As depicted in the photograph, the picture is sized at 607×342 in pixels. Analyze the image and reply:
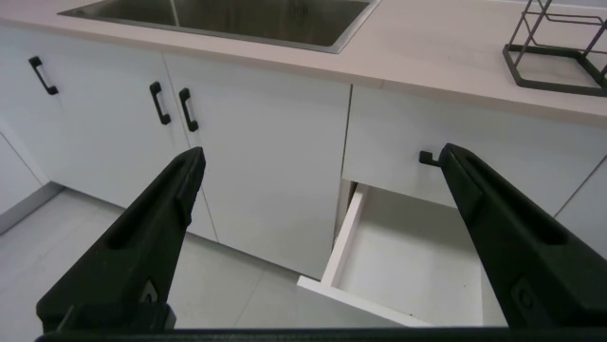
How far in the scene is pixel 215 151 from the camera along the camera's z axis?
732mm

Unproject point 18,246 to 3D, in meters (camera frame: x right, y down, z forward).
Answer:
(-1.019, 0.250, 1.098)

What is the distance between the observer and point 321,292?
476mm

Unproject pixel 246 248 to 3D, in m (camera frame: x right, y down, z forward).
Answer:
(-0.178, 0.223, 0.956)

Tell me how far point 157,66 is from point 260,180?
0.32 metres

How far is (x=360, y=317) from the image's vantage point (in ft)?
1.55

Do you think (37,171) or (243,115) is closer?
(243,115)

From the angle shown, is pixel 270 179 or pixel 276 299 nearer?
pixel 270 179

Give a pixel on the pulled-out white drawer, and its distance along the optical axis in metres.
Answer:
(408, 266), 0.699 metres

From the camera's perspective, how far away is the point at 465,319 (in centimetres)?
61.4

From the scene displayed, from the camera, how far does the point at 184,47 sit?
0.56 m

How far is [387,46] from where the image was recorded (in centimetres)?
58.3

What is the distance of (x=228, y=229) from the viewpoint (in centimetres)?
92.8

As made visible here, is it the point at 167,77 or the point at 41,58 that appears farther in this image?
the point at 41,58

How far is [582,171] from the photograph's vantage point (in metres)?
0.47

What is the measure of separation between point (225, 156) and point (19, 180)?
3.080 feet

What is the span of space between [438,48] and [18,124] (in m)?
1.26

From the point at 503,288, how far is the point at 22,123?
1331 mm
